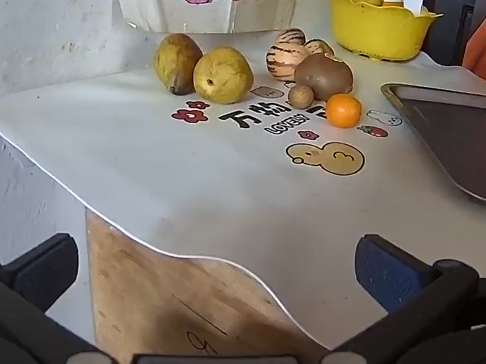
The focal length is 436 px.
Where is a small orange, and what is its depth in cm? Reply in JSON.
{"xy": [343, 111], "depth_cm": 38.9}
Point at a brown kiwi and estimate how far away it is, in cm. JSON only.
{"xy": [323, 74], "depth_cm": 44.9}
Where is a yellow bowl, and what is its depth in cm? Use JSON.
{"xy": [379, 28], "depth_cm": 65.4}
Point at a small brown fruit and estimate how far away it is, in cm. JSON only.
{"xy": [300, 96], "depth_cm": 42.5}
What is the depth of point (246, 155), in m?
0.33
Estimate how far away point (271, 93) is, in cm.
47.3
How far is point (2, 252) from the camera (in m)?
0.42
